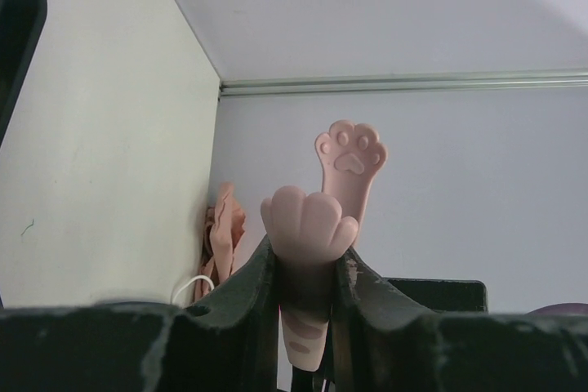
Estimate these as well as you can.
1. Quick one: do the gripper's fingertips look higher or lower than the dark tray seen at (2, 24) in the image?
lower
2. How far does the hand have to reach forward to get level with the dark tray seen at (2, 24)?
7.6 inches
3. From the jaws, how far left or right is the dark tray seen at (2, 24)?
left 9.2 inches
